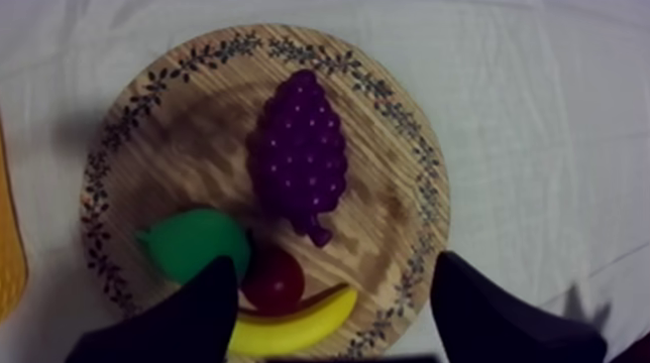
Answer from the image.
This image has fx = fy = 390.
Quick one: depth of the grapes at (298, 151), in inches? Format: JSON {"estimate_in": 11.1}
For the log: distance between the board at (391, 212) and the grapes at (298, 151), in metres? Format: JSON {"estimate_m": 0.113}
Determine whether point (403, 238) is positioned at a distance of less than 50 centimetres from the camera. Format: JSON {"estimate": true}
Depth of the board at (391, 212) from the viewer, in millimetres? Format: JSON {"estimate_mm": 346}
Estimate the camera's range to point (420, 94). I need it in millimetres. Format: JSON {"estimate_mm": 358}
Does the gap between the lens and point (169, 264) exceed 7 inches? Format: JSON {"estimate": true}
